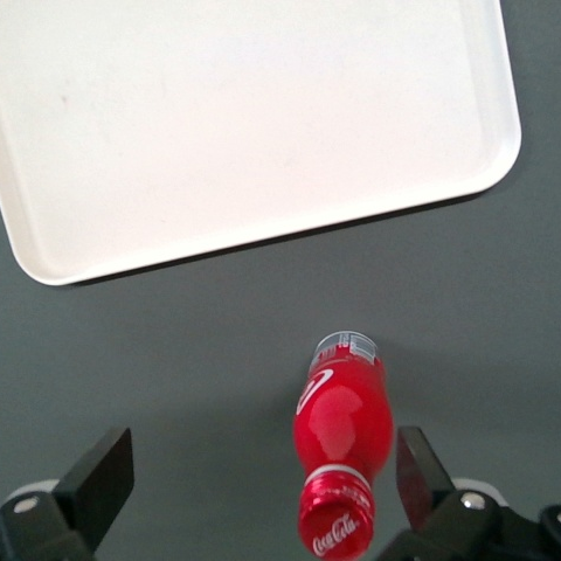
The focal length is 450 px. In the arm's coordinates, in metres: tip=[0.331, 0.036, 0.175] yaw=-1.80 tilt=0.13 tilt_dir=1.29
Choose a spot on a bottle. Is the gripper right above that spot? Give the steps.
Bottle: at (341, 435)
Spot straight below the gripper: (310, 321)
Gap right in the image ≈ 0.028 m
Gap up in the image ≈ -0.021 m
Image right, in the arm's axes = (cos(yaw), sin(yaw)) = (cos(-1.80), sin(-1.80)) = (-0.227, -0.974)
Image up, in the arm's axes = (-sin(yaw), cos(yaw)) = (0.974, -0.227)
Move = gap right × image right + gap up × image up = 0.028 × (-0.227, -0.974) + (-0.021) × (0.974, -0.227) = (-0.027, -0.023) m
New position = tip + move = (0.331, 0.036) + (-0.027, -0.023) = (0.304, 0.013) m
Distance to move = √((-0.027)² + (-0.023)²) = 0.035 m
Lined up (within 0.02 m)? 0.035 ≥ 0.02, so no
